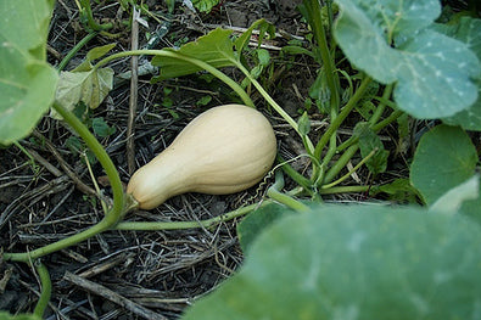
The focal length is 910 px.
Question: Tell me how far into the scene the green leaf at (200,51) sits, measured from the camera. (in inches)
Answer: About 50.9 inches.

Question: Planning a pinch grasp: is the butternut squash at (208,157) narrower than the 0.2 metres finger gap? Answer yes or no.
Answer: yes

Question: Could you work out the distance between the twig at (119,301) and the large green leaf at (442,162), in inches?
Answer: Just about 18.1 inches.

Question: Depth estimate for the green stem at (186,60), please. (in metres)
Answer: Approximately 1.307 metres.

